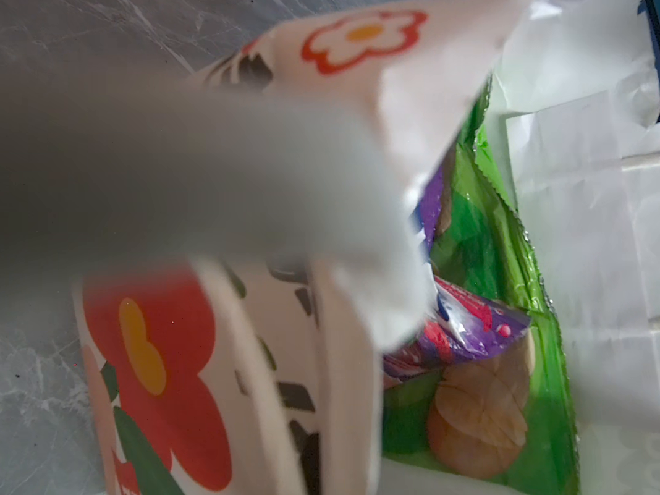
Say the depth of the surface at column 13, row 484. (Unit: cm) The camera is 25.4 cm from the surface at column 13, row 484.
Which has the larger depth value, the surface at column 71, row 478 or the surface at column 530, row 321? The surface at column 71, row 478 is more distant.
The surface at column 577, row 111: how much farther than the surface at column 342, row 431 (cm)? By about 12.3 cm.
